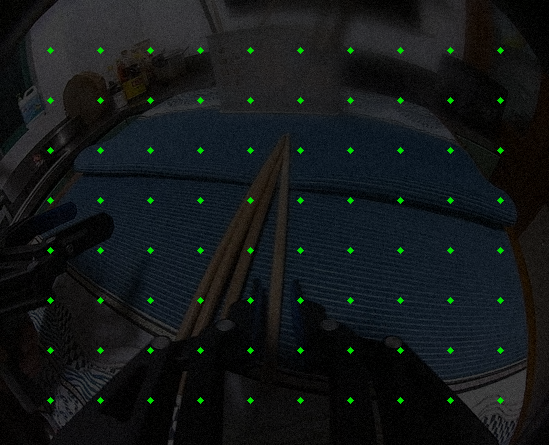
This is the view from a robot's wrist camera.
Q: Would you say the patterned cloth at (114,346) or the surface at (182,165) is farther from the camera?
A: surface at (182,165)
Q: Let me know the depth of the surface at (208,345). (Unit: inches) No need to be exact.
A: 3
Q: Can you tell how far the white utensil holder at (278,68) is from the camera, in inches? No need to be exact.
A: 9
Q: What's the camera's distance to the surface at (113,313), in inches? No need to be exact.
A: 5
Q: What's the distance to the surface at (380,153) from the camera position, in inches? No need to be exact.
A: 8
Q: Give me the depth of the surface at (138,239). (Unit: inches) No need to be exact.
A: 6
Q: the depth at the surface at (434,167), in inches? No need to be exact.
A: 7
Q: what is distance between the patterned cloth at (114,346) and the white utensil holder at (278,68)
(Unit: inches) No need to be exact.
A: 14
